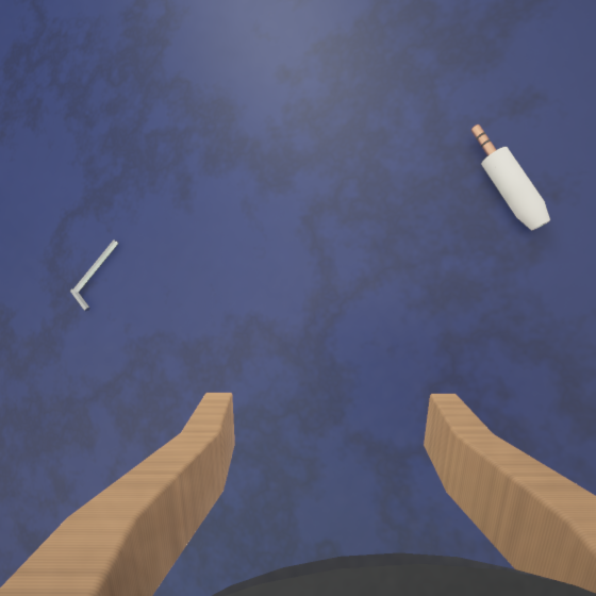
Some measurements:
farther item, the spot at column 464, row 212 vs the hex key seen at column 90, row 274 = hex key seen at column 90, row 274
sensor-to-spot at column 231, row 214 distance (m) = 0.181
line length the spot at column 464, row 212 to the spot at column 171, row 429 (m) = 0.163
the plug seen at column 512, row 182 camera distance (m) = 0.136
